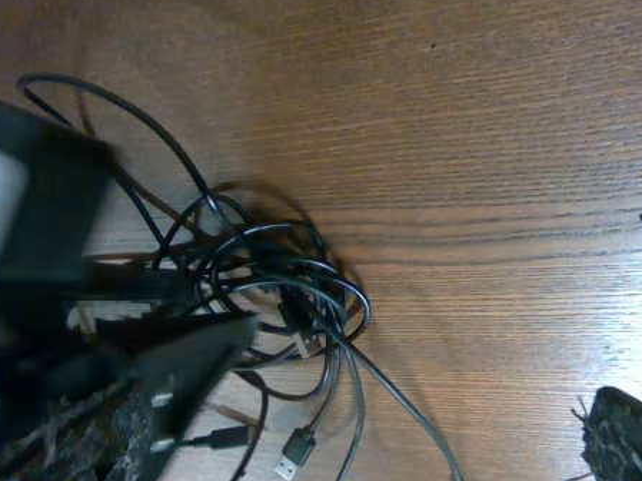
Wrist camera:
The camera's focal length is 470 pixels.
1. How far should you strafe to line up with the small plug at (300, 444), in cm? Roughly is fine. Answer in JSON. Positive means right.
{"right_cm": -5}
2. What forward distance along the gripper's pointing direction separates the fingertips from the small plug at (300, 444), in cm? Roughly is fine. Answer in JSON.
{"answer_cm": 13}
